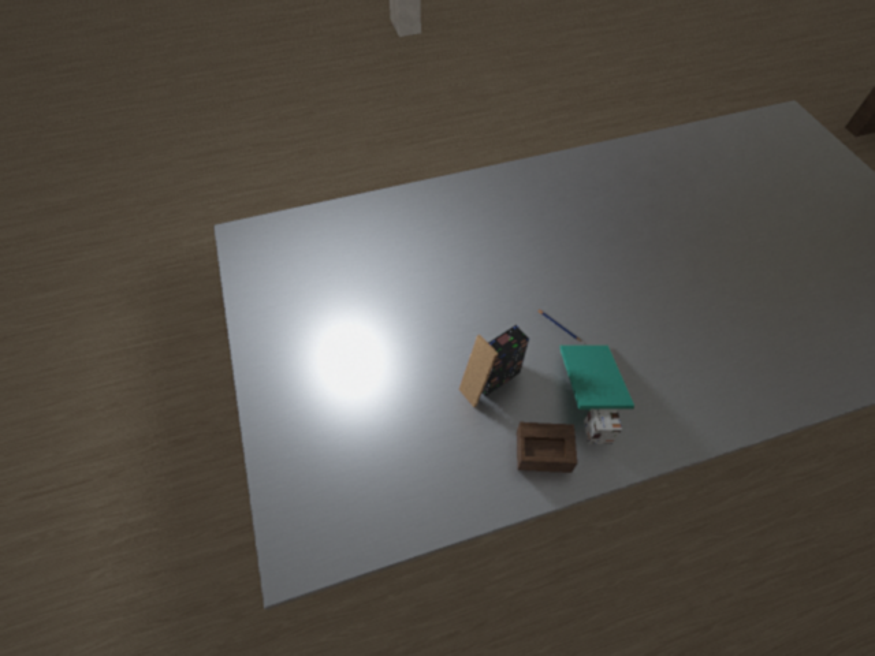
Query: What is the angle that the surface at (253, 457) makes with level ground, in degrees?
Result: 0°
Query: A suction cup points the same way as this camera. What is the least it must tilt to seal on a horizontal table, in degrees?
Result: 33°
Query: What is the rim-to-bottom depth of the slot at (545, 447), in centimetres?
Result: 1.4 cm
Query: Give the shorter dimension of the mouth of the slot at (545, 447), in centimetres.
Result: 4.0 cm
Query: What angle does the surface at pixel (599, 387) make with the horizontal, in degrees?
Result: 22°
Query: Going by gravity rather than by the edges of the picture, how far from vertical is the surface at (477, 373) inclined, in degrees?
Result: 11°
